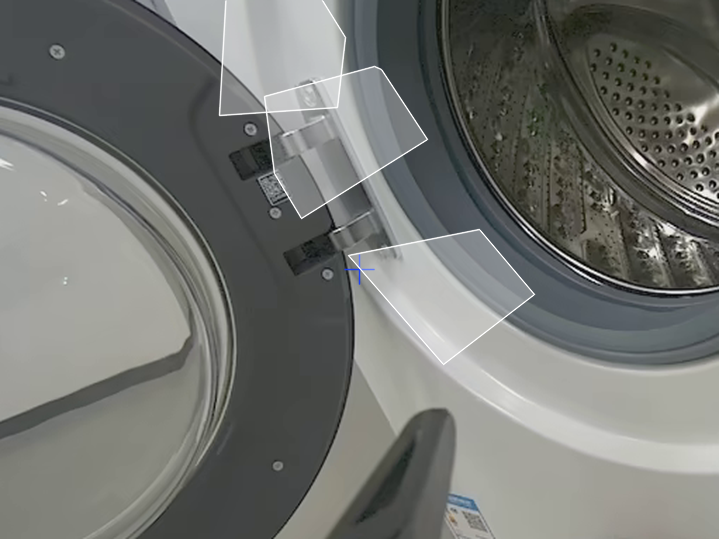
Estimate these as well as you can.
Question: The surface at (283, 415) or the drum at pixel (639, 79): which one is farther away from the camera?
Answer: the drum at pixel (639, 79)

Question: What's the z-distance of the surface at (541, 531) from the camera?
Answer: around 57.9 centimeters

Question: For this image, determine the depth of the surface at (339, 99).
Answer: around 49.4 centimeters

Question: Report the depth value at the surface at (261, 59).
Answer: around 50.9 centimeters

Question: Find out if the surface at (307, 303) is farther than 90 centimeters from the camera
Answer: nope

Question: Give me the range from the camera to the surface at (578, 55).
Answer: around 67.4 centimeters

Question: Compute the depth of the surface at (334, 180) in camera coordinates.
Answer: around 51.4 centimeters

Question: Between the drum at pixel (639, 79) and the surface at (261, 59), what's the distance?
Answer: around 35.9 centimeters

